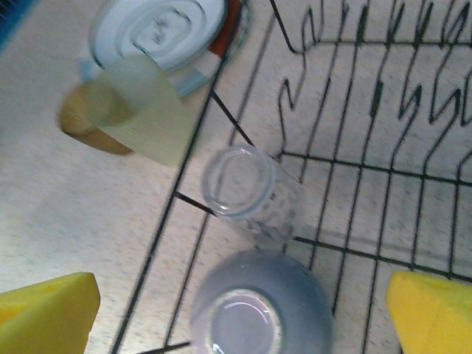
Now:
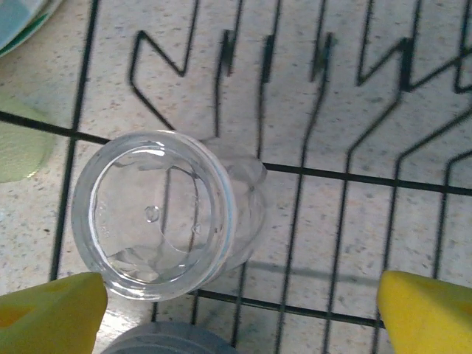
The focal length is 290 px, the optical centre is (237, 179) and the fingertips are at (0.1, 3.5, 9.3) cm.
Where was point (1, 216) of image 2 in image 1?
[158, 189]
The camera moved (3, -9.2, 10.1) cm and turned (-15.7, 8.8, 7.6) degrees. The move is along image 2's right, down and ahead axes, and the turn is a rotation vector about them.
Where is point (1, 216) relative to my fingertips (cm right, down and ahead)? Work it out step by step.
In image 1: (158, 189)
Lens distortion: small
With the camera's turn undone = (158, 189) rotated by (15.7, -8.8, -7.6) degrees = (102, 121)
Parallax in x = 102 − 1 = 101 px
Pixels from centre = 102 − 237 = -135 px
Depth = (focal length × move right − pixels from centre × move ahead) / parallax = (290 × 3 − (-135) × 10.1) / 101 = (870 − (-1363.5)) / 101 = 2233.5 / 101 = 22.1 cm
Right of the camera ≈ -18.2 cm
Down from the camera ≈ 2.8 cm
From the fingertips = (right, down, depth) − fingertips = (-18.2, 2.8, 22.1) − (0.1, 3.5, 9.3) = (-18.3, -0.7, 12.8) cm
If I closed now, would that point be between the fingertips? no
